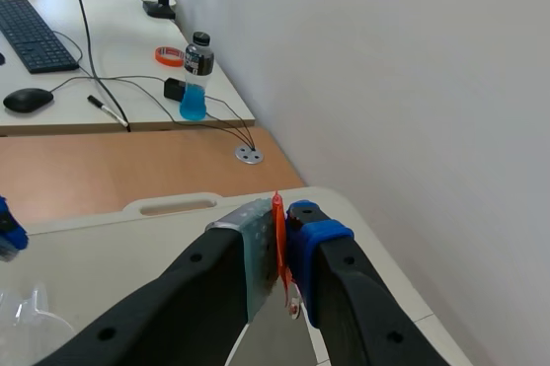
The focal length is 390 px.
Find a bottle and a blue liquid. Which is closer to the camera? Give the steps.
Bottle: pixel (198, 56), depth ~ 90.7 cm
Blue liquid: pixel (194, 105), depth ~ 100.9 cm
Depths: 90.7 < 100.9
Closer: bottle
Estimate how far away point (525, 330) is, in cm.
57.8
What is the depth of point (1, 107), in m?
0.83
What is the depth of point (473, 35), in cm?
57.3
